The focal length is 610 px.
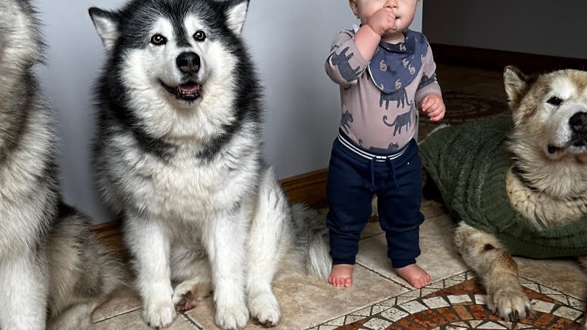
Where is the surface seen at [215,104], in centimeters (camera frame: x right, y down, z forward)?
(-27, -21, 211)

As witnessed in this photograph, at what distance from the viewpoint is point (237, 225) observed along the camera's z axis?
7.58 ft

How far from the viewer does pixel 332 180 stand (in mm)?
2592

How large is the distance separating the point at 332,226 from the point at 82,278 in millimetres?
1052

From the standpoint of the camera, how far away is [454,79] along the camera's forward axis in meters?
6.78

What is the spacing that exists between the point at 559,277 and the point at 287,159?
1.41 metres

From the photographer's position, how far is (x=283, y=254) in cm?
259

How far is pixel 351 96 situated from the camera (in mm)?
2465

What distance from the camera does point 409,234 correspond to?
2619 mm

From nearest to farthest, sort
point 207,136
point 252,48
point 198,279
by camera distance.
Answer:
point 207,136, point 198,279, point 252,48

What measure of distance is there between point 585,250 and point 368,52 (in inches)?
48.8

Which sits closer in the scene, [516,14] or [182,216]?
[182,216]

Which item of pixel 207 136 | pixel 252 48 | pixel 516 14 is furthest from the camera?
pixel 516 14

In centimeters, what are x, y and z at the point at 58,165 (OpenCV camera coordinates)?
(-96, 0, 243)

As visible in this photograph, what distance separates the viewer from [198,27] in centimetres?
206

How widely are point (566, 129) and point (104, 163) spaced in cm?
179

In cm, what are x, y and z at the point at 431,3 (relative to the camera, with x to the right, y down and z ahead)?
(169, -201, 782)

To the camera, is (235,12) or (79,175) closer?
(235,12)

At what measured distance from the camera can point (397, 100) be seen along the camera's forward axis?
243 centimetres

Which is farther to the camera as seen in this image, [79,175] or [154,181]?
[79,175]

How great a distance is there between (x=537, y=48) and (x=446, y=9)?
1272mm

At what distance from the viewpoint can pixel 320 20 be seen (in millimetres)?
3240

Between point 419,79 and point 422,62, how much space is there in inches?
2.8
